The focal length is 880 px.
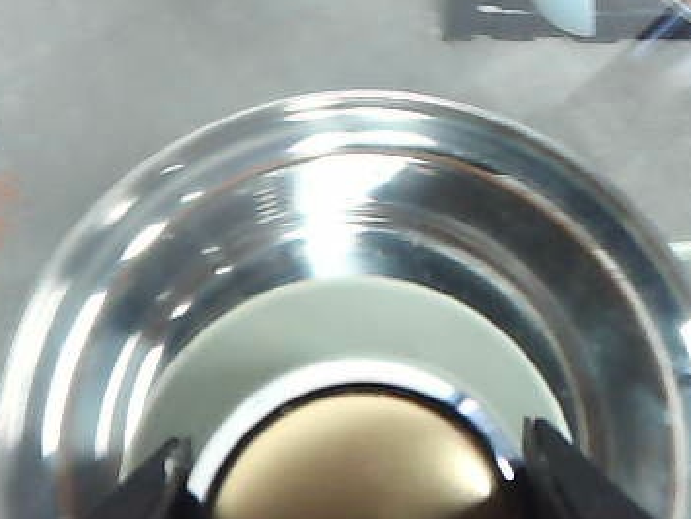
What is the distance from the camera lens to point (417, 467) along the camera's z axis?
11.0 cm

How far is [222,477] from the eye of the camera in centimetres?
11.0

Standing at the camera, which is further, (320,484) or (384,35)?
(384,35)

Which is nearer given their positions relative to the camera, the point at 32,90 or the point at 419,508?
the point at 419,508

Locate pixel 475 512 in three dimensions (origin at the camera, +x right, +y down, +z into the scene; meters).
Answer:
(0.016, 0.031, 0.109)

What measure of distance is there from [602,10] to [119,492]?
138 mm

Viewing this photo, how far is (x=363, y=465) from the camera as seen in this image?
110mm

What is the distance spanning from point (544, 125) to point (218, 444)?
12.3 cm

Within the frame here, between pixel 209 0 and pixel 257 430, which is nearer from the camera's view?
pixel 257 430

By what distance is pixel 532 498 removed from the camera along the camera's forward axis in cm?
11.2

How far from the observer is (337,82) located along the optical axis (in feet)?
0.649

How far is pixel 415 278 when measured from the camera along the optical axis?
21.1 centimetres

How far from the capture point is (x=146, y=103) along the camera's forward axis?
0.193m

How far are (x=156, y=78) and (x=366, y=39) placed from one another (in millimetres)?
46

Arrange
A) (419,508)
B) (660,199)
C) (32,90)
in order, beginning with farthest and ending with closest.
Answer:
1. (660,199)
2. (32,90)
3. (419,508)

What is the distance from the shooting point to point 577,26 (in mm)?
188

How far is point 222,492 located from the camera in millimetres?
109

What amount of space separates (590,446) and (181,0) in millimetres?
139

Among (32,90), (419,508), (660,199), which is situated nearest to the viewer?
(419,508)

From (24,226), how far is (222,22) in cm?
6.2

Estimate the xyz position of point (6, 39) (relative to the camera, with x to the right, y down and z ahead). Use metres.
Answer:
(-0.066, -0.043, 0.174)

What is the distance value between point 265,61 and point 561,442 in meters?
0.113

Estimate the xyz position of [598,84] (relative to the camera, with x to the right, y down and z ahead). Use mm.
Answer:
(56, -39, 194)
